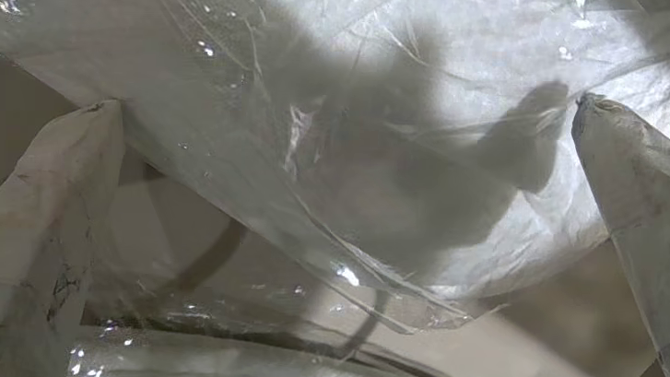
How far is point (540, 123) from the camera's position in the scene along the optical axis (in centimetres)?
14.4

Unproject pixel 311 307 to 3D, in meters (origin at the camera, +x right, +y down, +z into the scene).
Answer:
(-0.007, 0.033, 0.170)

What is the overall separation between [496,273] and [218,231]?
0.075 meters

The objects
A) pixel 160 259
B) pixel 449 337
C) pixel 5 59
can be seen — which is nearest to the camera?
pixel 5 59

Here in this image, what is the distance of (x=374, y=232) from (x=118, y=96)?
68 millimetres

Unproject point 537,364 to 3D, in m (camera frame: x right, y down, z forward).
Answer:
(0.077, 0.067, 0.235)

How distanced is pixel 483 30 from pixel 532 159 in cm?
3.5

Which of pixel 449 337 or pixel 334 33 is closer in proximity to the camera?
pixel 334 33

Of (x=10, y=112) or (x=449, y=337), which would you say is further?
(x=449, y=337)

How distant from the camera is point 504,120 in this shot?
0.467 ft

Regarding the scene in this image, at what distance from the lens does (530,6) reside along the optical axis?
0.135 meters

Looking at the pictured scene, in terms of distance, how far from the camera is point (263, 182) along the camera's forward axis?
0.134 meters

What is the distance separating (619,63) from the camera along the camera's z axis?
145mm

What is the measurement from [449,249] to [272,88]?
0.062 meters

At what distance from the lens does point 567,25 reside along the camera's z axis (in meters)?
0.139

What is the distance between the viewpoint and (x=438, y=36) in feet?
0.431

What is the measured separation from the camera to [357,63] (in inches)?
5.05

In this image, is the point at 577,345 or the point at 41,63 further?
the point at 577,345

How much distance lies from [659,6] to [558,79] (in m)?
0.031

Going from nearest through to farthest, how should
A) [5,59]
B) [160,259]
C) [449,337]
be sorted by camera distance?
1. [5,59]
2. [160,259]
3. [449,337]

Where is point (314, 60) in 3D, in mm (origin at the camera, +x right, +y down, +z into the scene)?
(-5, -28, 126)

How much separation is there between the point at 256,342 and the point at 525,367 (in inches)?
4.80

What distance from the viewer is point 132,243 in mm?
152
